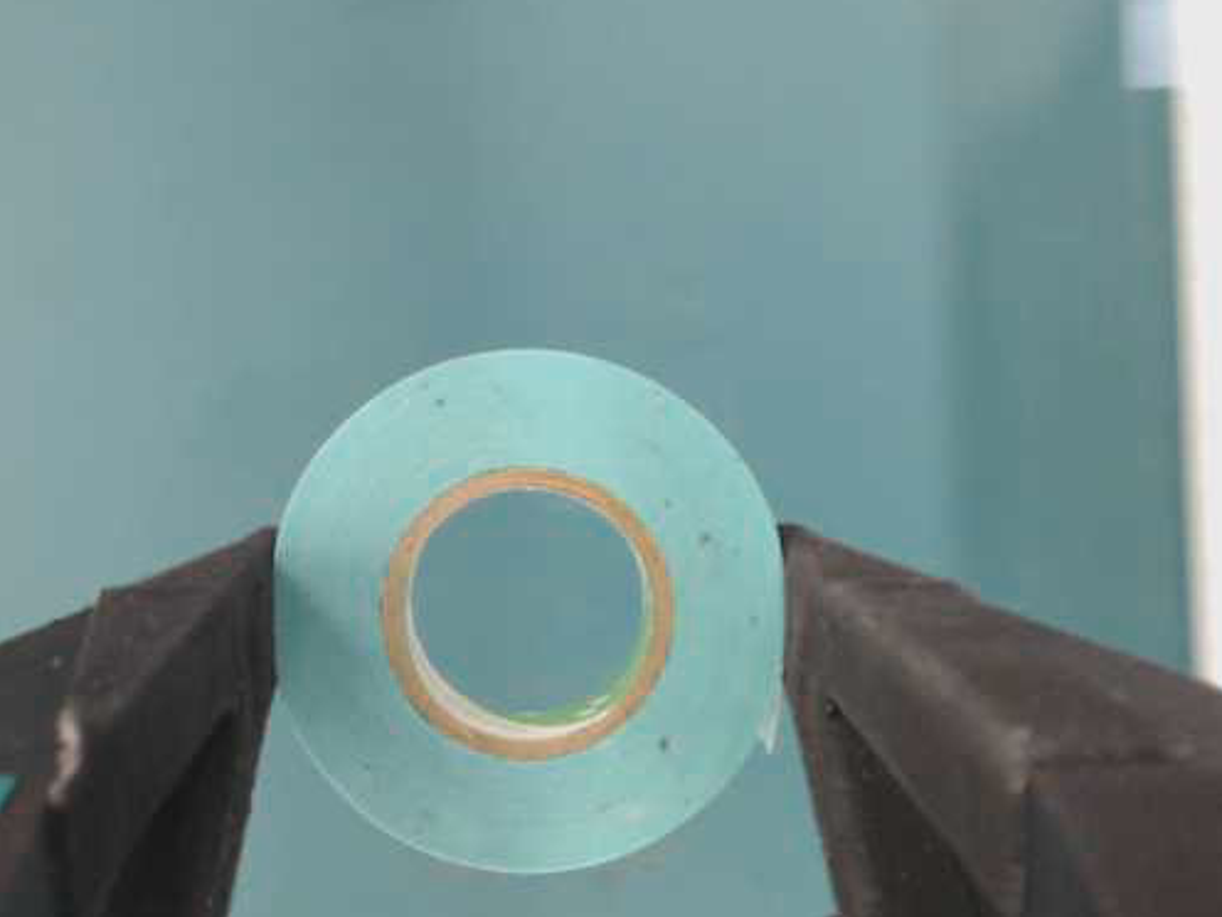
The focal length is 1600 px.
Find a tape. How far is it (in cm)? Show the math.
Position in the image: (582, 782)
Endpoints: (529, 351), (529, 871)
Size in pixels = 871 - 351 = 520 px
Real size ≈ 5.4 cm
Distance from the camera = focal length · real size / size in pixels = 1600 · 5.4 / 520 = 16.6 cm
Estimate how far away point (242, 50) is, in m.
0.346
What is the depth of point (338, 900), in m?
0.333
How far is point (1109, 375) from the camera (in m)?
0.344
